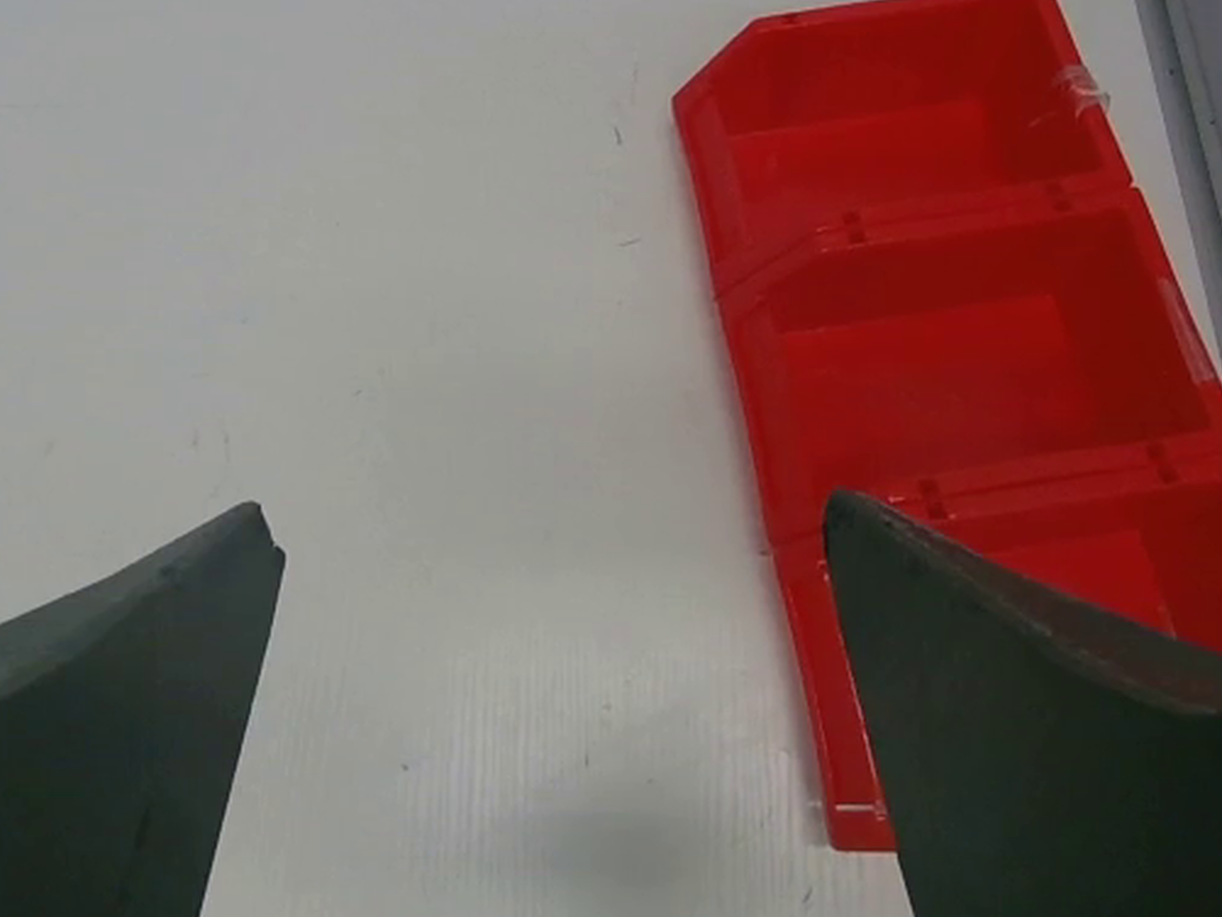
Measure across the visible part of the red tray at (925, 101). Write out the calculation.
True span ≈ 17.8 cm
Opposite edges: (692, 166), (1082, 65)
Span in pixels = √((1082 - 692)² + (166 - 65)²) = 403 px
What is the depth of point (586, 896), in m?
0.388
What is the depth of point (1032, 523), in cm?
37.4
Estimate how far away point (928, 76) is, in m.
0.494
